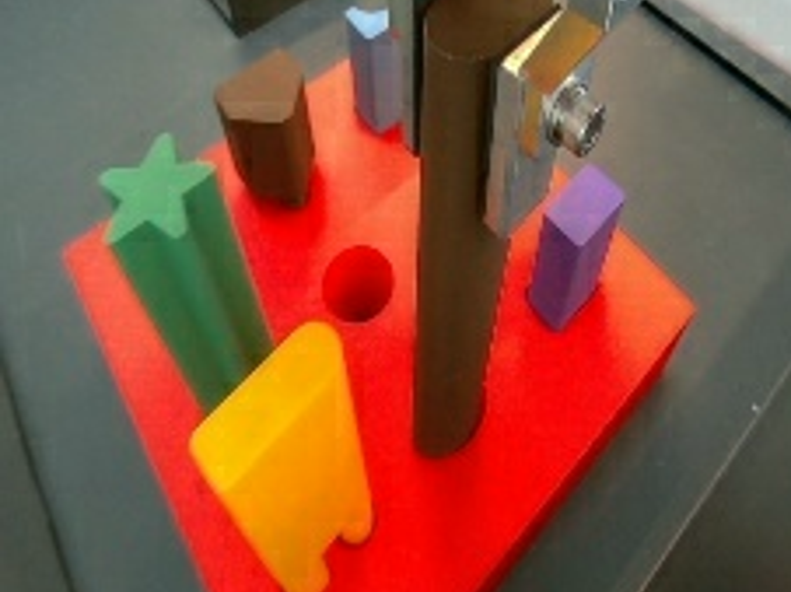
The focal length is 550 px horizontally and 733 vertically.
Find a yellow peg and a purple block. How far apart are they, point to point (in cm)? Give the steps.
Yellow peg: pixel (288, 460), depth ~ 14.2 cm
Purple block: pixel (575, 243), depth ~ 22.3 cm
Difference across the image ~ 10.5 cm
Depth difference = 22.3 - 14.2 = 8.1 cm
Distance = sqrt(difference across the image**2 + depth difference**2) = sqrt(10.5**2 + 8.1**2) = 13.3 cm
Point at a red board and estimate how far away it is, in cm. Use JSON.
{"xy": [526, 436], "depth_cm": 23.9}
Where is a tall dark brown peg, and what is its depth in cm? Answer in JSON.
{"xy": [456, 225], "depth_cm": 15.1}
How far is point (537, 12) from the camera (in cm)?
12.7
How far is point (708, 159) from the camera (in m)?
0.385
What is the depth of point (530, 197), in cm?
14.0
